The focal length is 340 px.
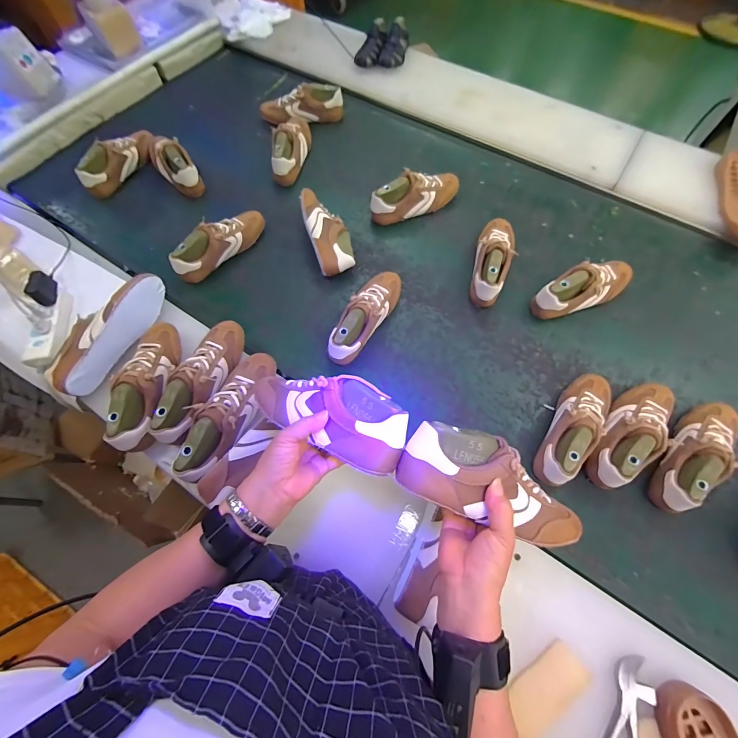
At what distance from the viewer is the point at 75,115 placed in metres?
0.962

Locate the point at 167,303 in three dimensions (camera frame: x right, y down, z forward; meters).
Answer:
(-0.425, -0.139, 0.716)

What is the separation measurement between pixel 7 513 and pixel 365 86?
1.954 metres

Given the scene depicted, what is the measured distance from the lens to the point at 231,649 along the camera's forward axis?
217 mm

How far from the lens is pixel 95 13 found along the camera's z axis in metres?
0.973

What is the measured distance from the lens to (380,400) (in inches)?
15.42

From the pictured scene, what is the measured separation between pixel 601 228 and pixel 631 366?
0.371 meters

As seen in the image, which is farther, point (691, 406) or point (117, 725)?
point (691, 406)

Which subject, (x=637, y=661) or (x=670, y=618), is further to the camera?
(x=670, y=618)

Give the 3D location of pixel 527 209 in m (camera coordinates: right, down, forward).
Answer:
(0.404, -0.409, 0.868)

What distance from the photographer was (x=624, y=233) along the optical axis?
836mm

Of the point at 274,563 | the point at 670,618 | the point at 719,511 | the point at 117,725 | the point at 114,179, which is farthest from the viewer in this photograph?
the point at 114,179

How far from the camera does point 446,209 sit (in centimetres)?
88.2

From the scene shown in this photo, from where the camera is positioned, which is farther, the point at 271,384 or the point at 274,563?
the point at 271,384

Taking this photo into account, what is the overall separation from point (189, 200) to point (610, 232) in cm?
107.6

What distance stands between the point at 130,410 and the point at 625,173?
48.22 inches

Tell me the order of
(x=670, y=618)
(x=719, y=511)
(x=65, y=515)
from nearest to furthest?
(x=670, y=618)
(x=719, y=511)
(x=65, y=515)

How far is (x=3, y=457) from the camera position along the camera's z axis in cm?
95.1

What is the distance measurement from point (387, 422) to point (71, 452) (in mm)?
1256

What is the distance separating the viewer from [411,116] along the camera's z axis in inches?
40.07

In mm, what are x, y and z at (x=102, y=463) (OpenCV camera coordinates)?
(-948, 337, 1205)

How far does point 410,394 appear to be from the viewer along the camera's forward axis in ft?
2.224

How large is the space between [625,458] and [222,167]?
44.48 inches
